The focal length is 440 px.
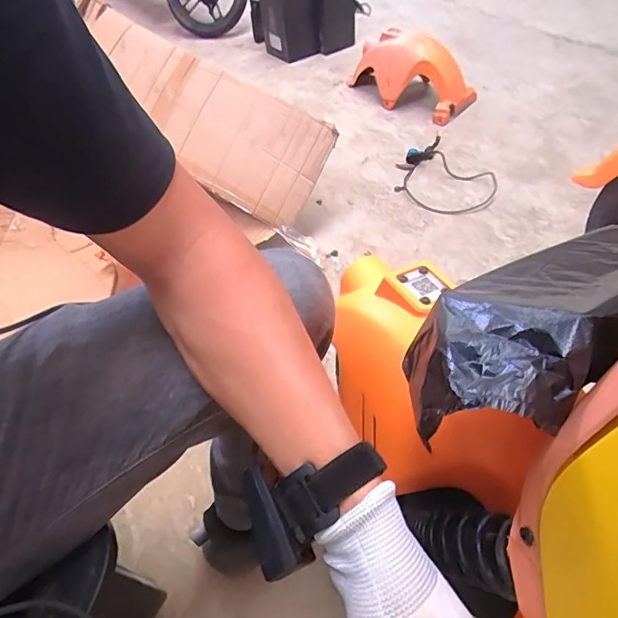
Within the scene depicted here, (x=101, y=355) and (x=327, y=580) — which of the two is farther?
(x=327, y=580)

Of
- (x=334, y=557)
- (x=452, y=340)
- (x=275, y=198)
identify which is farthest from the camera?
(x=275, y=198)

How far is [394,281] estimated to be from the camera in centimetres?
42.3

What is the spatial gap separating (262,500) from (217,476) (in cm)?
26.7

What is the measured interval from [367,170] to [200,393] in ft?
3.497

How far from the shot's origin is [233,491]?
532 millimetres

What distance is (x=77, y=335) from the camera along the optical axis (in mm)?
329

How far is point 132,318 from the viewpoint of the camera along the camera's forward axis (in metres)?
0.339

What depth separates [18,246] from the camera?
1.075 metres

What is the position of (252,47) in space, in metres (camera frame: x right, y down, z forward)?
(-0.248, -1.144, 1.909)

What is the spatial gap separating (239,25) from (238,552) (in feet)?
7.060

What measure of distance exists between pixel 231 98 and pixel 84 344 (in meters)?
0.876

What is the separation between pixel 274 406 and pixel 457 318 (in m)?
0.119

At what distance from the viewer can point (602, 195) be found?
77.3cm

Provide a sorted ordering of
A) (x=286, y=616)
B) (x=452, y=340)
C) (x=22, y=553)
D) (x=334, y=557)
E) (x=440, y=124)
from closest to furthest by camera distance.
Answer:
(x=452, y=340), (x=334, y=557), (x=22, y=553), (x=286, y=616), (x=440, y=124)

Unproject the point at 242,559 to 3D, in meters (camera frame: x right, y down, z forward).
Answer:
(-0.089, 0.337, 0.589)

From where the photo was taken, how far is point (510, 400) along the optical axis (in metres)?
0.181

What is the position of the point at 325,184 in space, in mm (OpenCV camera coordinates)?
(44, -334, 1175)

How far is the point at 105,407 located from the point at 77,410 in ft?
0.066

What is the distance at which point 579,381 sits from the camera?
0.184 metres

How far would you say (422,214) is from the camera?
3.542 feet

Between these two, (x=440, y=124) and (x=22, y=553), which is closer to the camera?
(x=22, y=553)

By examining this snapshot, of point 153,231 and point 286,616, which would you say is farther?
point 286,616
